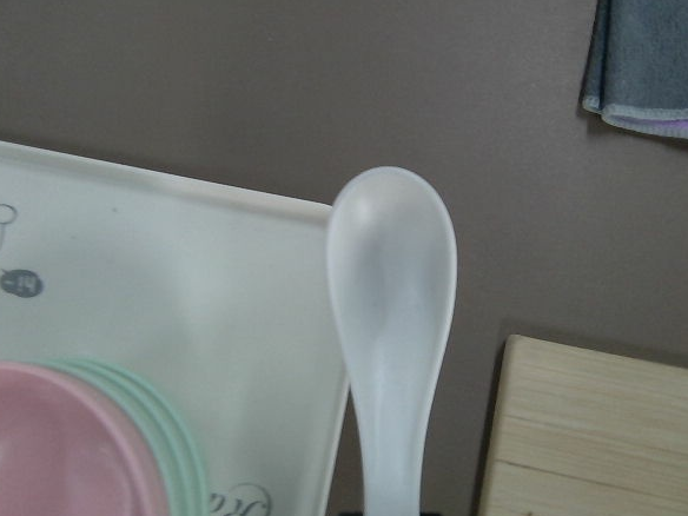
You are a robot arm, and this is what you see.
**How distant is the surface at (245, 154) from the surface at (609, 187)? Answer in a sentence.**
The Euclidean distance from the surface at (609, 187) to the surface at (245, 154) measures 22.0cm.

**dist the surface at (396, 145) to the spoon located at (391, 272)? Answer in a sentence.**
As the crow flies, the surface at (396, 145) to the spoon located at (391, 272) is 18.2cm.

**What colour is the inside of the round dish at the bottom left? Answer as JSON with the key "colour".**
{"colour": "pink"}

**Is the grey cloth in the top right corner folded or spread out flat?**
Folded

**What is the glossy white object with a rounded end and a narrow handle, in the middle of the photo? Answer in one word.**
Spoon

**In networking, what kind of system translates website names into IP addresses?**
The Domain Name System (DNS)

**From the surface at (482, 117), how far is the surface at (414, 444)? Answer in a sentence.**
The surface at (482, 117) and the surface at (414, 444) are 23.4cm apart.

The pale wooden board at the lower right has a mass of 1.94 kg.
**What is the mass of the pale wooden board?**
The pale wooden board has a mass of 1.94 kg.

